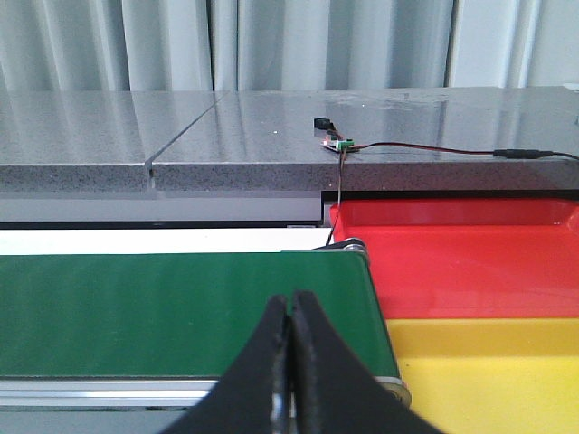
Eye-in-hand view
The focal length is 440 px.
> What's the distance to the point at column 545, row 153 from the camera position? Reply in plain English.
55.6 cm or so.
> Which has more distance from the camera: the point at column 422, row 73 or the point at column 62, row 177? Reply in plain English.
the point at column 422, row 73
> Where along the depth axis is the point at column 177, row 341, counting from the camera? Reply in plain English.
29.5 cm from the camera.
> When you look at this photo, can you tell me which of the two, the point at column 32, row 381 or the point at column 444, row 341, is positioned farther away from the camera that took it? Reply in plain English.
The point at column 444, row 341 sits farther back.
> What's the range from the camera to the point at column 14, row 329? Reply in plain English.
The point at column 14, row 329 sits about 31.0 cm away.
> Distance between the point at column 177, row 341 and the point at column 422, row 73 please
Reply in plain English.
About 107.2 cm.
